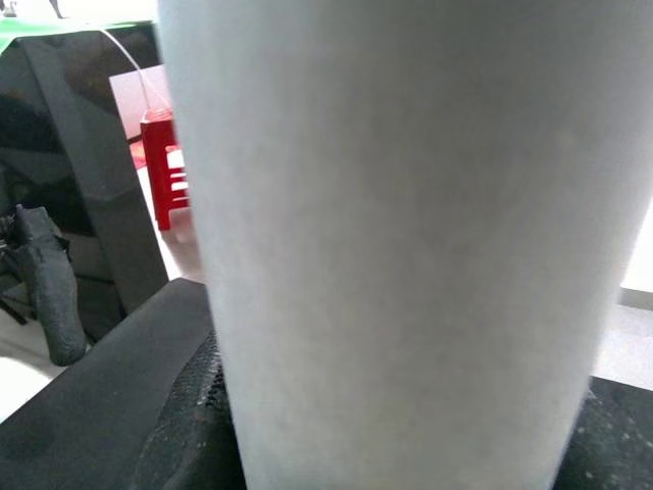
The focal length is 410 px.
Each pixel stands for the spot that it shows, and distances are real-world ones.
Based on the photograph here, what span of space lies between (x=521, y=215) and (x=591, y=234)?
1.0cm

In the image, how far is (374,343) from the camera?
52mm

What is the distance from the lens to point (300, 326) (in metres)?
0.05

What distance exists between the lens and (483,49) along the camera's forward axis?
3.8 centimetres

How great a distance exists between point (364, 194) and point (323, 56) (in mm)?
14

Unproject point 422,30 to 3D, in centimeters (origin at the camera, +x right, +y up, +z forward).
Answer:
(0.9, 1.9, 3.7)

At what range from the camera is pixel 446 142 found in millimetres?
41

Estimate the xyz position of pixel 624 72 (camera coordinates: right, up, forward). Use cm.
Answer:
(2.9, 1.7, 4.0)

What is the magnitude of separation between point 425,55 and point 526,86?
0.40 inches

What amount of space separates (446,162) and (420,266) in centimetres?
1.2

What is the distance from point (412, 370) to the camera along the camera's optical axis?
2.08 inches

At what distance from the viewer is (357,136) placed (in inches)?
1.66

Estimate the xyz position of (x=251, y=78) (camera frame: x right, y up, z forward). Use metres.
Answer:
(-0.008, 0.017, 0.042)

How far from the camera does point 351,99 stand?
4.1 centimetres

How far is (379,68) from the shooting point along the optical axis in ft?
0.13

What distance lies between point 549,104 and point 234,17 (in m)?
0.03

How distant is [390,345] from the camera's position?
0.169 feet
